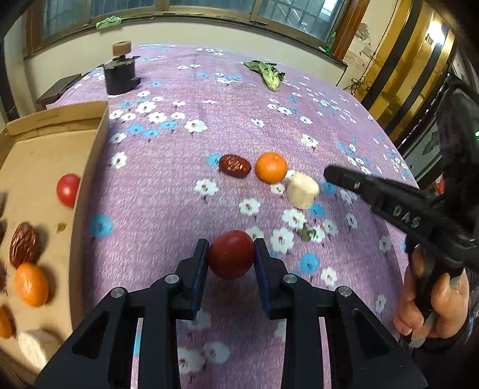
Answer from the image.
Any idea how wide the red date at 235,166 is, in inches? Approx. 0.8 in
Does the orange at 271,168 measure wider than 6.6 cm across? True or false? False
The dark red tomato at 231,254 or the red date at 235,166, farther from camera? The red date
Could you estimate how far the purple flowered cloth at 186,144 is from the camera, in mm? Approx. 195 mm
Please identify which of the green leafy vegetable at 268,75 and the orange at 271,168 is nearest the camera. The orange
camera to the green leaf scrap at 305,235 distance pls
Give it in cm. Approx. 16.5 cm
